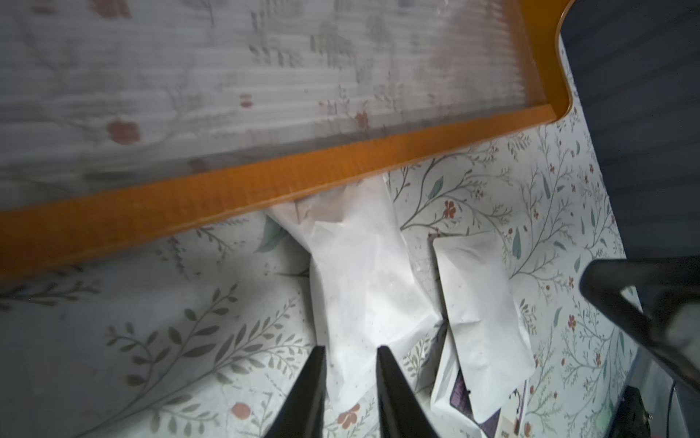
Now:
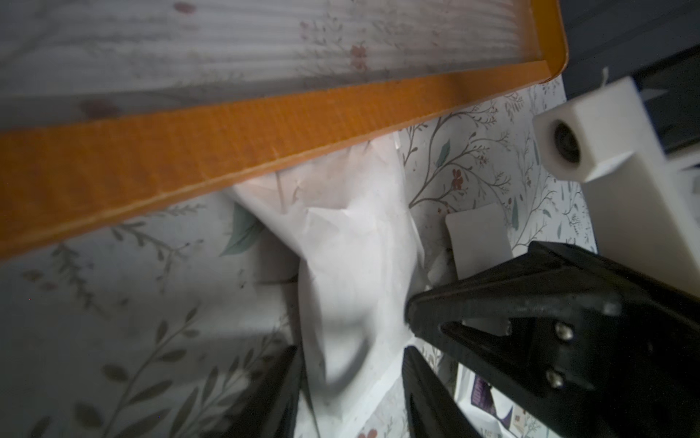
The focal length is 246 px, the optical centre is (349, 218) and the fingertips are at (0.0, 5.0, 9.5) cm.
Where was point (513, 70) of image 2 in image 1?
[513, 116]
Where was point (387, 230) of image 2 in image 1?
[376, 239]
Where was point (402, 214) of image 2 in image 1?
[390, 228]
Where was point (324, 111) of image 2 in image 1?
[325, 162]
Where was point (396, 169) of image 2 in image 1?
[383, 196]
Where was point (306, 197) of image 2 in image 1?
[313, 215]
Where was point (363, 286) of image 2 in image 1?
[354, 275]
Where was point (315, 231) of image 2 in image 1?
[319, 235]
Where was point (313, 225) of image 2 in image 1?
[318, 232]
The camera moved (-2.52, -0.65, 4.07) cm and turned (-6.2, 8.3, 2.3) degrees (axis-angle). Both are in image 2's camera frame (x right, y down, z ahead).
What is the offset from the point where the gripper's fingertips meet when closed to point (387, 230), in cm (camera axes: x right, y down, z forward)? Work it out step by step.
Match in image 1: (376, 239)
Lens distortion: small
With the camera's turn undone = (376, 239) rotated by (6.2, -8.3, -2.3) degrees = (340, 212)
Shift in x = 340 − 387 = -47 px
Pixels from centre = 340 − 349 = -9 px
Depth = (focal length × move right − pixels from centre × move ahead) ÷ shift = (246 × (-2.52) − (-9) × 4.07) ÷ (-47) = (-619.92 − (-36.63)) ÷ (-47) = -583.29 ÷ (-47) = 12.4 cm
Right of the camera = (x − centre x) × depth ÷ focal length = (387 − 349) × 12.4 ÷ 246 = 1.9 cm
Down from the camera = (y − centre y) × depth ÷ focal length = (230 − 218) × 12.4 ÷ 246 = 0.6 cm
From the fingertips = (right, down, depth) − fingertips = (1.9, 0.6, 12.4) − (0.0, 5.0, 9.5) = (1.9, -4.4, 2.9) cm
Between the fingers? no
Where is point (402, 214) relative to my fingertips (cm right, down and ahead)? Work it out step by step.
Match in image 1: (390, 228)
Lens distortion: small
With the camera's turn undone = (390, 228) rotated by (6.2, -8.3, -2.3) degrees = (354, 200)
Shift in x = 354 − 402 = -48 px
Pixels from centre = 354 − 349 = 5 px
Depth = (focal length × move right − pixels from centre × move ahead) ÷ shift = (246 × (-2.52) − 5 × 4.07) ÷ (-48) = (-619.92 − 20.35) ÷ (-48) = -640.27 ÷ (-48) = 13.3 cm
Right of the camera = (x − centre x) × depth ÷ focal length = (402 − 349) × 13.3 ÷ 246 = 2.9 cm
Down from the camera = (y − centre y) × depth ÷ focal length = (214 − 218) × 13.3 ÷ 246 = -0.2 cm
From the fingertips = (right, down, depth) − fingertips = (2.9, -0.2, 13.3) − (0.0, 5.0, 9.5) = (2.9, -5.2, 3.8) cm
Between the fingers? no
